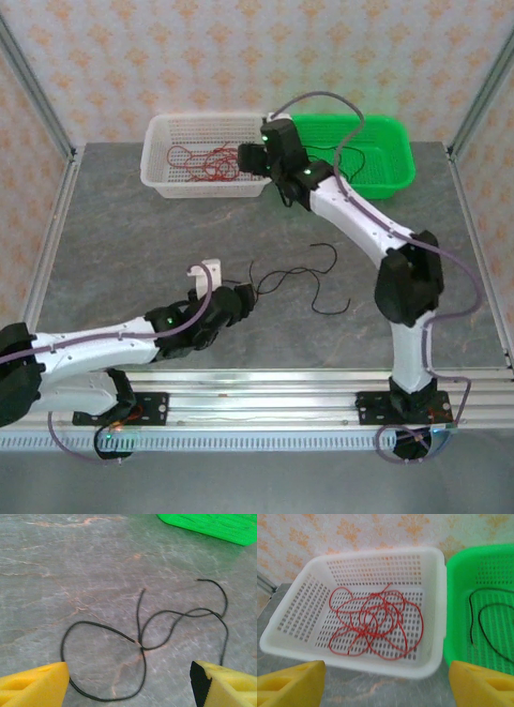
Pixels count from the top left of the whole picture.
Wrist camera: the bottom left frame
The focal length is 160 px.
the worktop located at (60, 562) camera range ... 23.6 cm.
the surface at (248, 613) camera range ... 32.7 cm.
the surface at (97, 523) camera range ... 29.8 cm.
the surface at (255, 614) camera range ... 33.2 cm.
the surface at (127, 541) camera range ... 30.4 cm.
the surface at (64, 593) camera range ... 21.7 cm.
